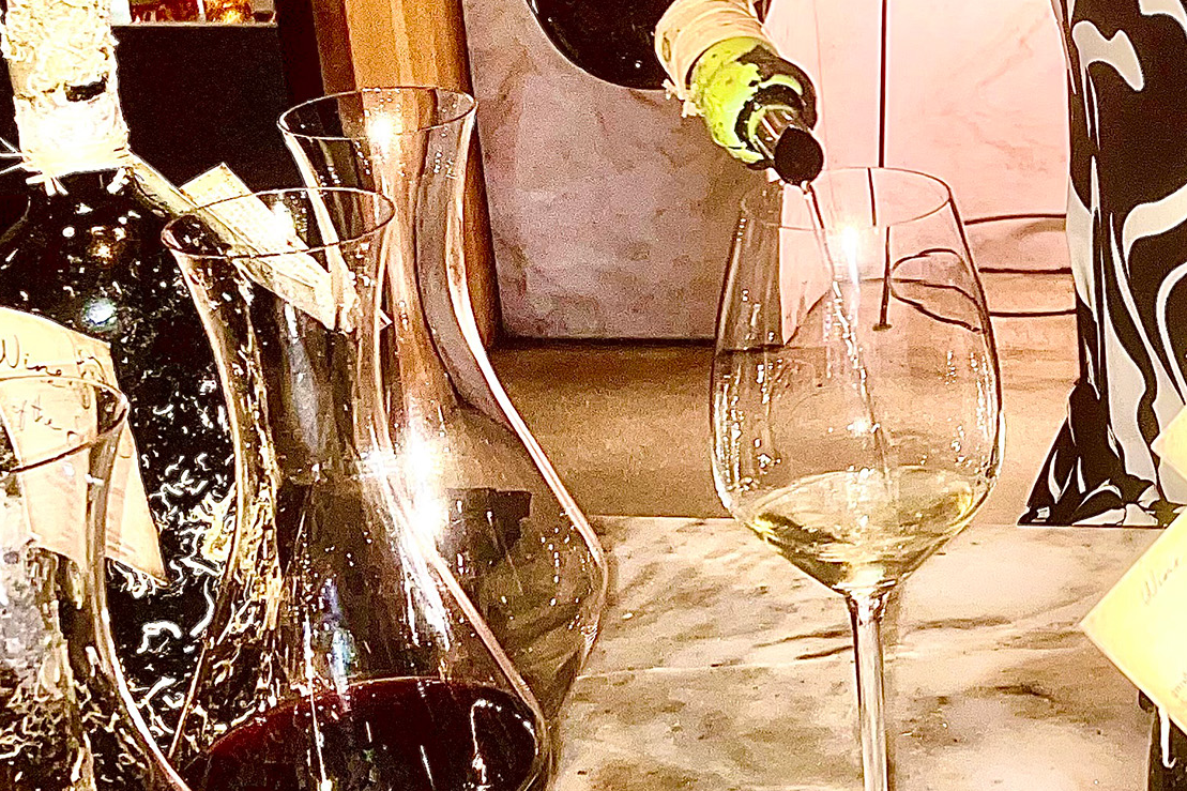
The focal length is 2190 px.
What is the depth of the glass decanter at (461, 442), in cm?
75.5
